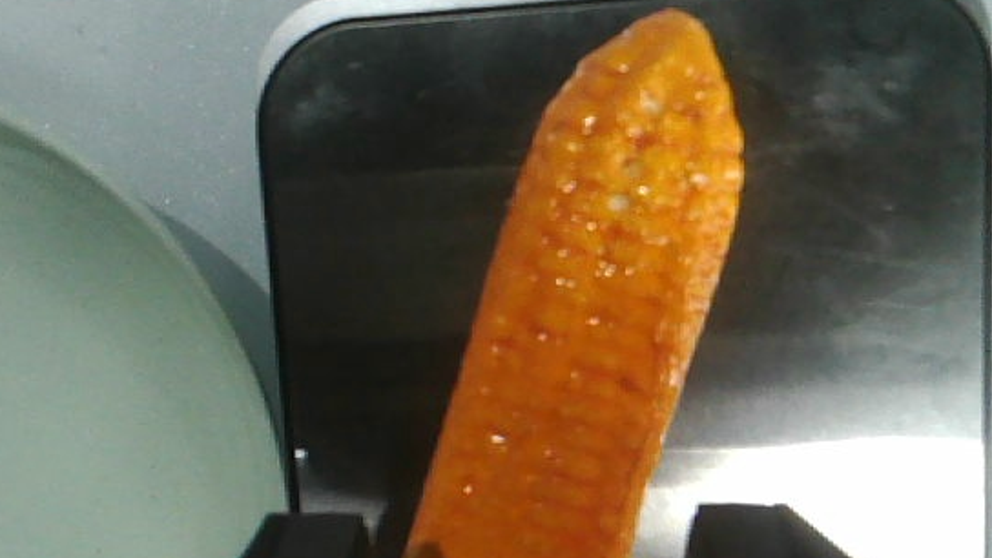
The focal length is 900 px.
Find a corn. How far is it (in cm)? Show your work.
Location: (586, 389)
Edge pixels: (460, 373), (664, 434)
Size in pixels = √((664 - 460)² + (434 - 373)²) = 213 px
Actual size ≈ 3.4 cm
Depth = focal length · actual size / size in pixels = 900 · 3.4 / 213 = 14.4 cm
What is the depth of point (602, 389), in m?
0.137
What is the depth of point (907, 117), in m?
0.168
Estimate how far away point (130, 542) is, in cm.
22.6
